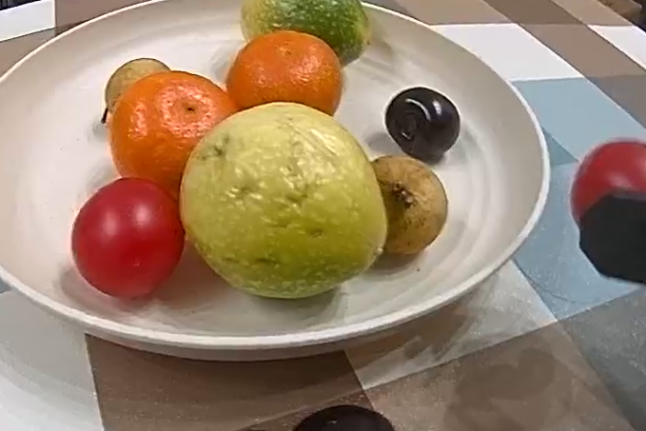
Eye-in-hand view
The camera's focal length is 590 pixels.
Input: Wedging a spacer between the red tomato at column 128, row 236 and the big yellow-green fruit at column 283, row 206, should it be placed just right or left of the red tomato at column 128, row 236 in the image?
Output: right
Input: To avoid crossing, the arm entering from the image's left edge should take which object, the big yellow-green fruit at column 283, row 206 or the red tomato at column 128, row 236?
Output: the red tomato
